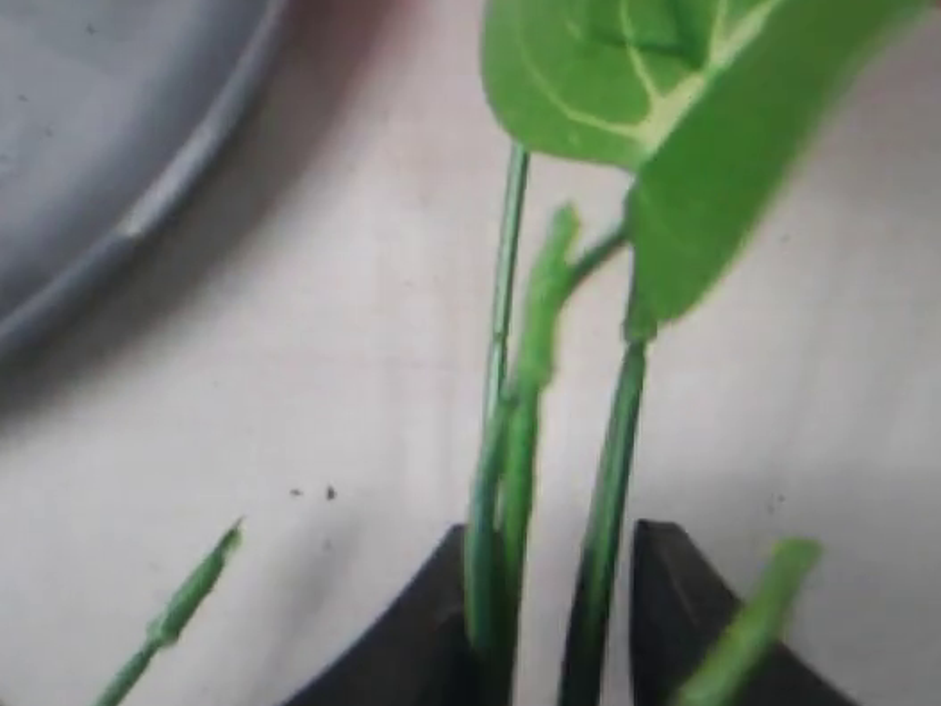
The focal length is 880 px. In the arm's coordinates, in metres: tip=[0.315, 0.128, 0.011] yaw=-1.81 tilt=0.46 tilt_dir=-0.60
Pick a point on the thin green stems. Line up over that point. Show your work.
Thin green stems: pixel (599, 499)
Where the gripper would land: (528, 548)
Error right in the picture ≈ 0.012 m
Error up in the picture ≈ 0.009 m
Picture right, in the arm's axes = (cos(yaw), sin(yaw)) = (cos(-1.81), sin(-1.81)) = (-0.237, -0.972)
Picture up, in the arm's axes = (-sin(yaw), cos(yaw)) = (0.972, -0.237)
Move = error right × picture right + error up × picture up = 0.012 × (-0.237, -0.972) + 0.009 × (0.972, -0.237) = (0.006, -0.014) m
New position = tip + move = (0.315, 0.128) + (0.006, -0.014) = (0.321, 0.114) m
Distance to move = √(0.006² + (-0.014)²) = 0.015 m
Already lined up (within 0.02 m)? 0.015 < 0.02, so yes
